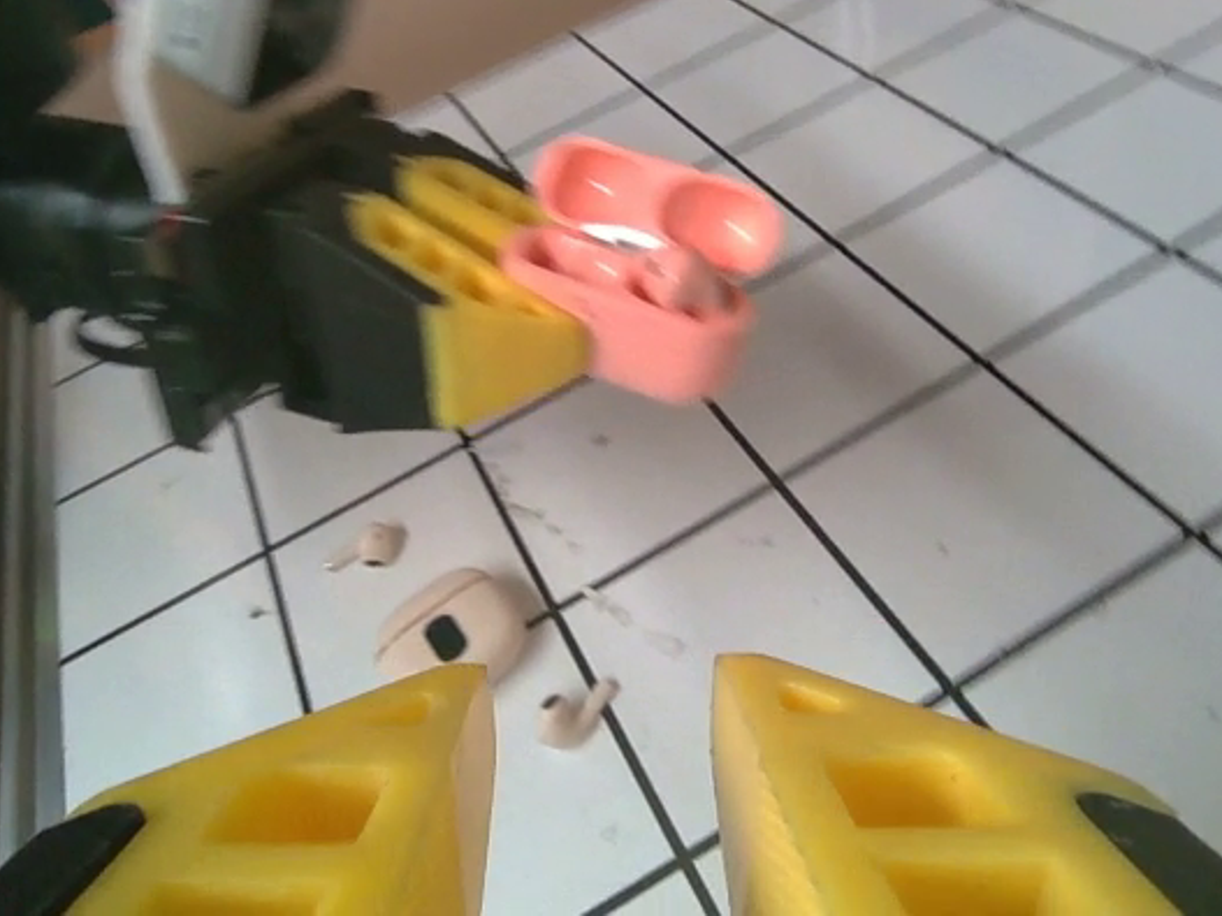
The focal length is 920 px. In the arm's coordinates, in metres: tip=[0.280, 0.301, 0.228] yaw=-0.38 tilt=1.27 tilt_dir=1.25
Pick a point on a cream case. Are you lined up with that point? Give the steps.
Cream case: pixel (446, 627)
Going straight down, the gripper lands: below the picture
Error right in the picture ≈ -0.094 m
Error up in the picture ≈ 0.129 m
Picture right, in the arm's axes = (cos(yaw), sin(yaw)) = (cos(-0.38), sin(-0.38)) = (0.929, -0.371)
Picture up, in the arm's axes = (-sin(yaw), cos(yaw)) = (0.371, 0.929)
Move = error right · picture right + error up · picture up = -0.094 · (0.929, -0.371) + 0.129 · (0.371, 0.929) = (-0.039, 0.155) m
New position = tip + move = (0.280, 0.301) + (-0.039, 0.155) = (0.241, 0.456) m
Distance to move = √((-0.039)² + 0.155²) = 0.160 m
Lined up (within 0.02 m)? 0.160 ≥ 0.02, so no
